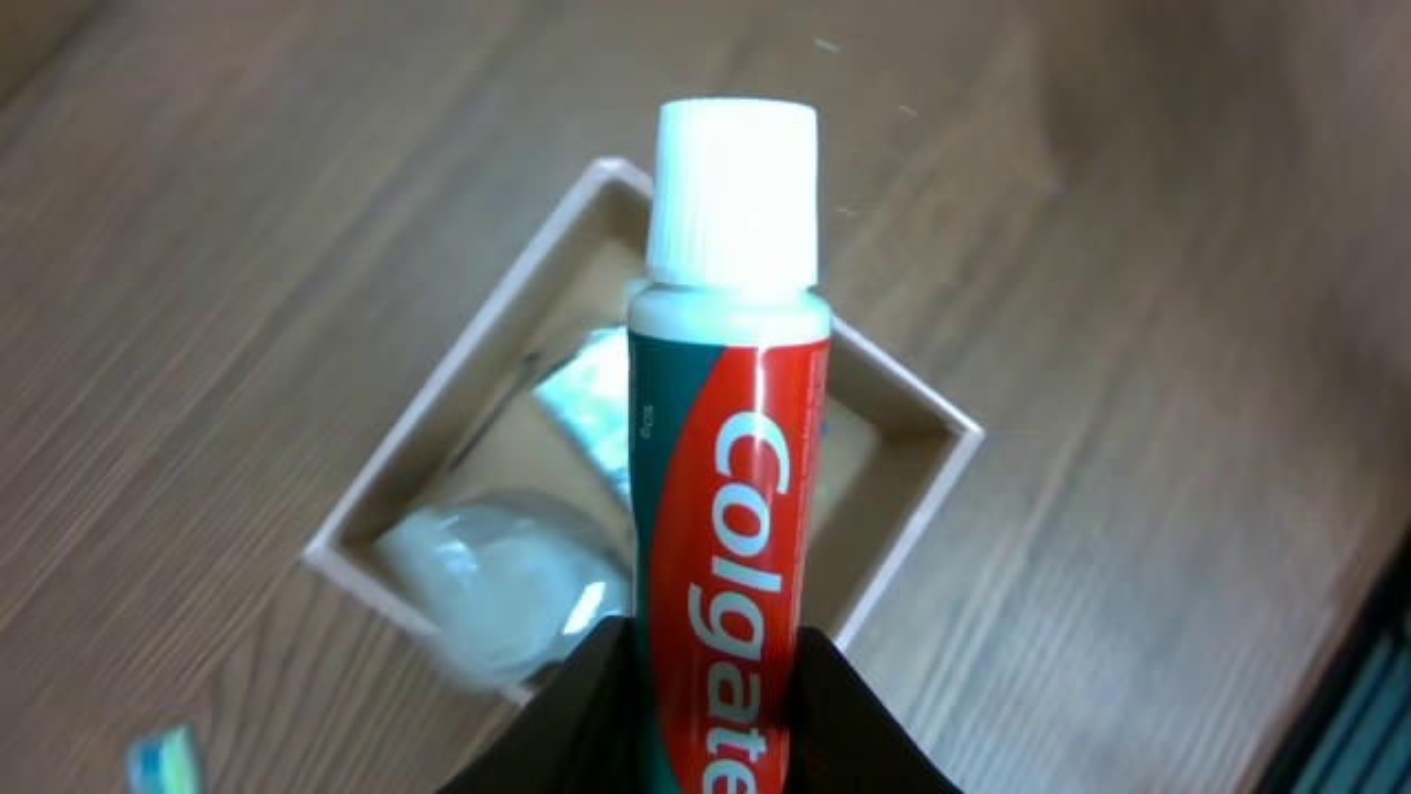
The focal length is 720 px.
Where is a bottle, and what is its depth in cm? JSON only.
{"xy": [728, 318], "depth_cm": 6.6}
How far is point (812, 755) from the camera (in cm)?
7.1
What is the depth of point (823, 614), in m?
0.303
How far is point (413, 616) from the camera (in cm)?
25.9
